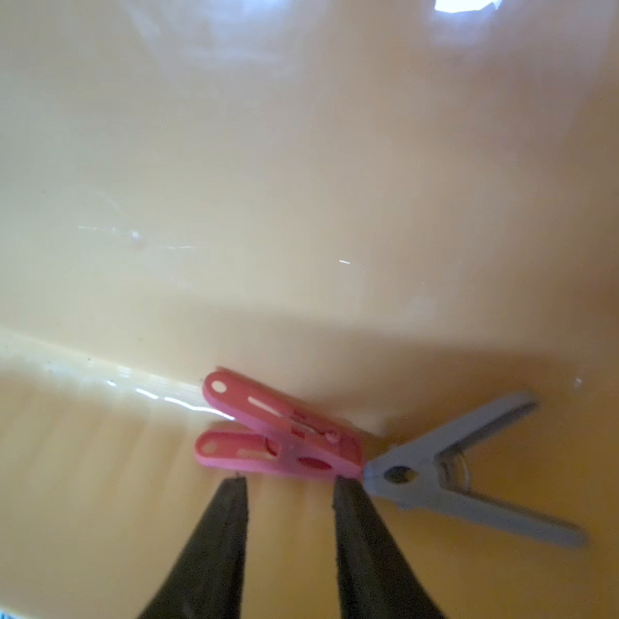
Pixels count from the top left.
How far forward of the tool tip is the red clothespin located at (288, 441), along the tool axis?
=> approximately 2.3 cm
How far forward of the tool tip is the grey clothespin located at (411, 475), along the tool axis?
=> approximately 1.6 cm
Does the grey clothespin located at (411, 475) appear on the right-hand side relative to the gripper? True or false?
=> true
